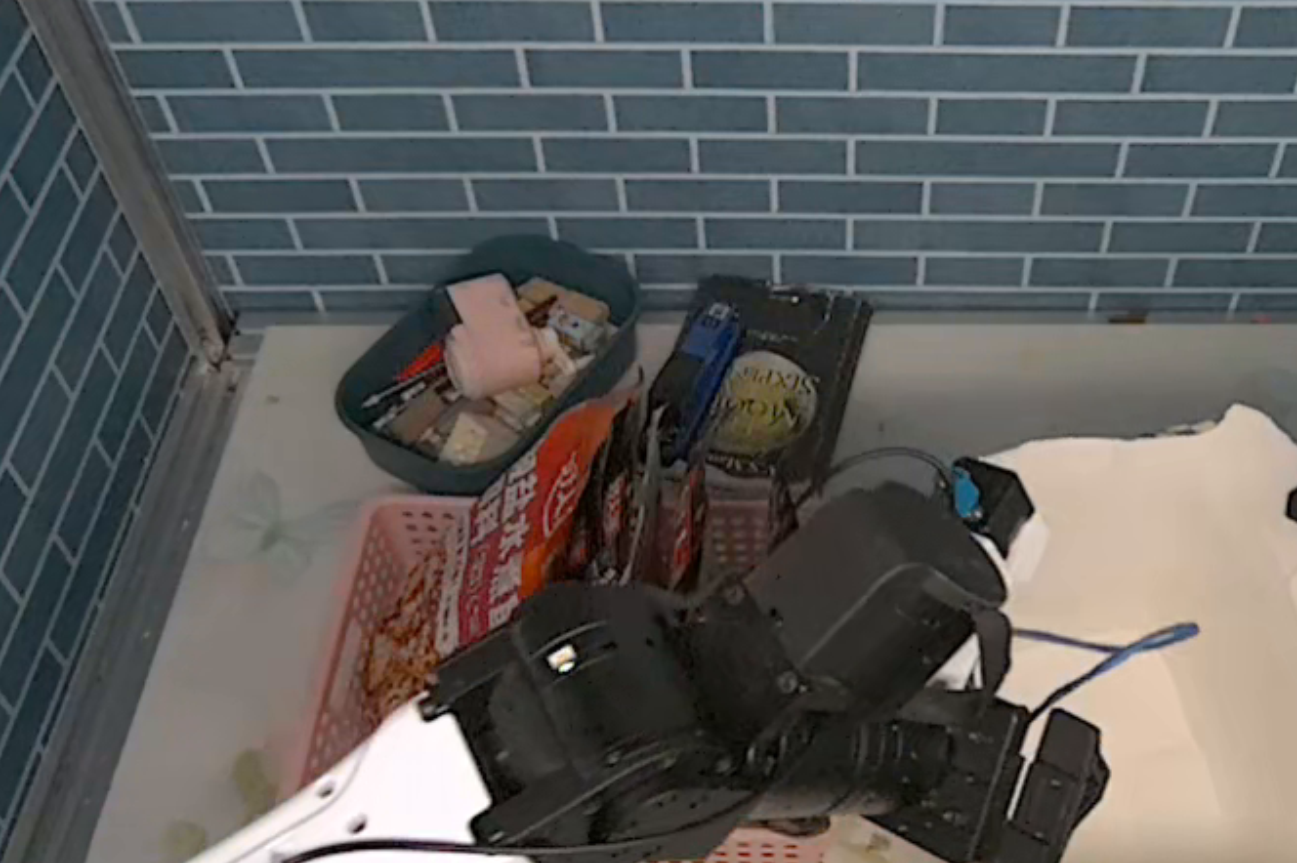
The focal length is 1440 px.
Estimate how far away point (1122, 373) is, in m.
1.217
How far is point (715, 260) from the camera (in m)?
1.231
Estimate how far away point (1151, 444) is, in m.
0.771
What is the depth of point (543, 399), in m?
1.147
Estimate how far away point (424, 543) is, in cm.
103.0
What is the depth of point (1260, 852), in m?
0.907
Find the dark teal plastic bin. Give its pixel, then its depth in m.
(415, 401), 1.143 m
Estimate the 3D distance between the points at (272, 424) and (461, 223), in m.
0.227
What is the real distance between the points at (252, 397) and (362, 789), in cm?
85.2
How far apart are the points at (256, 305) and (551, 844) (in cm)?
99.9
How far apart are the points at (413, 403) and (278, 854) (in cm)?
76.6
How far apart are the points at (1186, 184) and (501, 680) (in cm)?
88.6
